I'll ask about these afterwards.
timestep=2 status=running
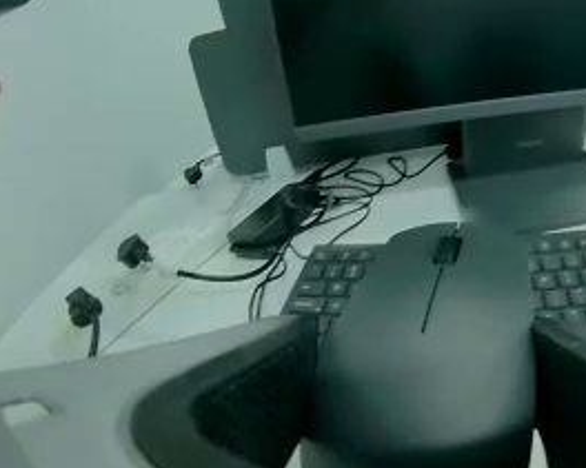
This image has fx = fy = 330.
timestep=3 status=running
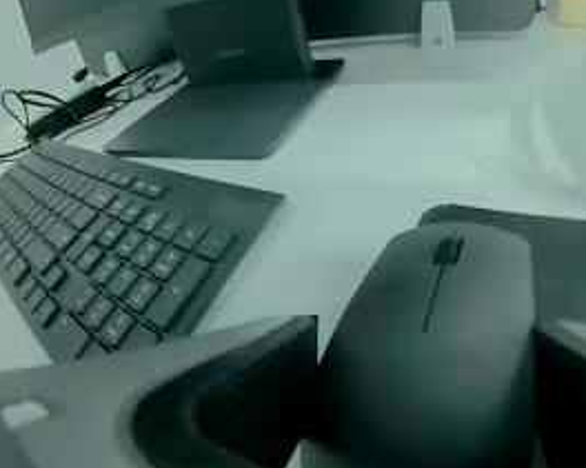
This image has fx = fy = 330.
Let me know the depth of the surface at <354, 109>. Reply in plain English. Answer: Depth: 27.0 centimeters.
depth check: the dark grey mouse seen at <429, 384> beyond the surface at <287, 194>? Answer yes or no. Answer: no
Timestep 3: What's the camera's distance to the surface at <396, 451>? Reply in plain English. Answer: Its depth is about 8.4 centimeters.
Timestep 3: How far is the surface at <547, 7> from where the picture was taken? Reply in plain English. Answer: About 31.6 centimeters.
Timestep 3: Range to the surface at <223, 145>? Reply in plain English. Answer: The surface at <223, 145> sits about 27.6 centimeters away.
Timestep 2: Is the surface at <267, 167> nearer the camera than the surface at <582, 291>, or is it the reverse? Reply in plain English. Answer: It looks like the surface at <582, 291> is nearer.
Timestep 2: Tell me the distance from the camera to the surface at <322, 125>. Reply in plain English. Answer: Looks like 32.7 centimeters.
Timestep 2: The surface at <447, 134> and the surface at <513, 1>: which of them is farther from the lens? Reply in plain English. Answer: The surface at <447, 134> is more distant.
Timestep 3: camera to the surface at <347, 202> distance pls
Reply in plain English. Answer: 19.6 centimeters.
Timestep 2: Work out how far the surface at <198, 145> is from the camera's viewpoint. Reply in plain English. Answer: The surface at <198, 145> sits about 200.3 centimeters away.
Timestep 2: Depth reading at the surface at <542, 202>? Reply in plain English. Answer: Maybe 29.5 centimeters.
